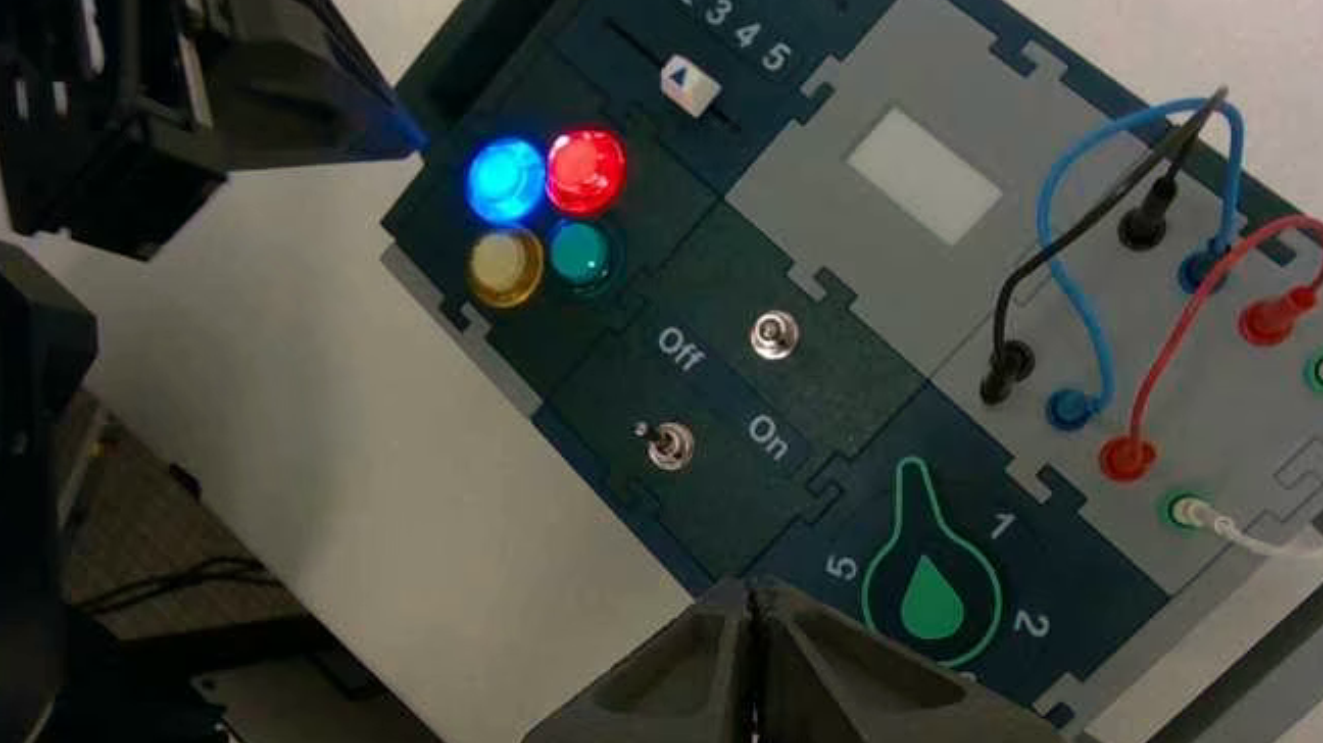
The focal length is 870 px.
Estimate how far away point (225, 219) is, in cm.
49.7
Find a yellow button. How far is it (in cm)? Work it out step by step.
Location: (507, 258)
Endpoints: (506, 231), (506, 309)
Apparent size = 309 - 231 = 78 px
Real size ≈ 2.9 cm
Distance from the camera = focal length · real size / apparent size = 870 · 2.9 / 78 = 32.3 cm
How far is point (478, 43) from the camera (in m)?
0.352
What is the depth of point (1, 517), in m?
0.393
